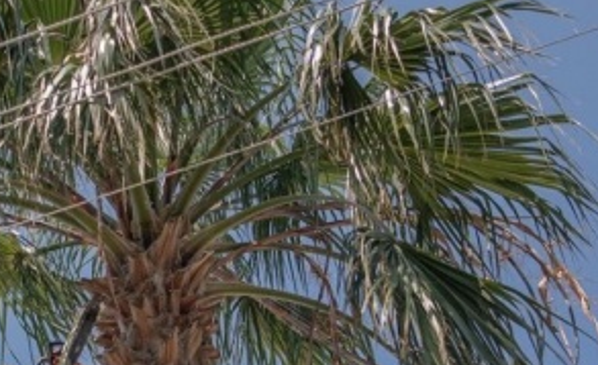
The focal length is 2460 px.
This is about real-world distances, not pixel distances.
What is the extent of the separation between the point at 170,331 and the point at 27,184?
1.02m

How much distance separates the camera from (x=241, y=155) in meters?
12.2

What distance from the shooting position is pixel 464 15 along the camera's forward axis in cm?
1185

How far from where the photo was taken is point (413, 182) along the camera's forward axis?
39.6 ft

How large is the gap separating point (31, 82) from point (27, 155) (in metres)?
0.47

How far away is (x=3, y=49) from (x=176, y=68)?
1.00 m

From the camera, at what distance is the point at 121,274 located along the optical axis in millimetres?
11685

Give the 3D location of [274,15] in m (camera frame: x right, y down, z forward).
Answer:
(-0.12, -0.81, 11.92)

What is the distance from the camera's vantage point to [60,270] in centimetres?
1369

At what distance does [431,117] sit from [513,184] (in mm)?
570

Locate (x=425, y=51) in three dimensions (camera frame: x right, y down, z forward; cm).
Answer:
(60, -62, 1180)

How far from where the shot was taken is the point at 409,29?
11850 millimetres

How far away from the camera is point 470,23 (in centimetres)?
1159

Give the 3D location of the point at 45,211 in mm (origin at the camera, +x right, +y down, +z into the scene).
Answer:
(-1215, 137, 11764)

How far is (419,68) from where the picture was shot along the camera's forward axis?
11.8 m

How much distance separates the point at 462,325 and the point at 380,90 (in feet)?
4.19

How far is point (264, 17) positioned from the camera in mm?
12148

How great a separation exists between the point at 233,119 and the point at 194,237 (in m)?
0.60
